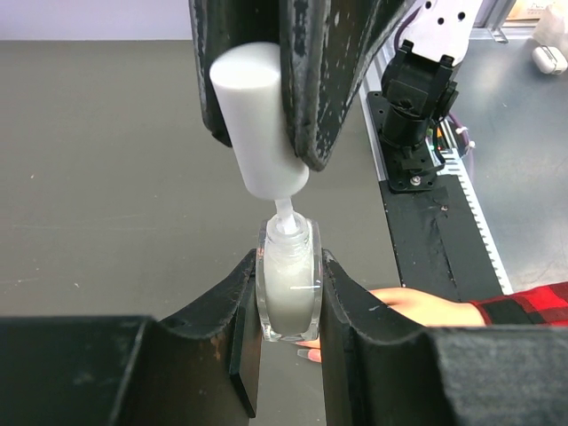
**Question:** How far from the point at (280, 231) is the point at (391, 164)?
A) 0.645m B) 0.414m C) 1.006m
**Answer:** B

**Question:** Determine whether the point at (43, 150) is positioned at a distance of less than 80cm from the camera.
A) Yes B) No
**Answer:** A

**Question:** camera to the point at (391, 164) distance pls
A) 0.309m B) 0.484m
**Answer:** B

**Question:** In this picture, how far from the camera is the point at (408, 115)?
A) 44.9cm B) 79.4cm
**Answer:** A

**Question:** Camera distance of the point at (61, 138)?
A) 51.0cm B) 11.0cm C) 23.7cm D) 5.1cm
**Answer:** A

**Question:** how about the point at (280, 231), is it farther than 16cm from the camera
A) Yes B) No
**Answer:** B

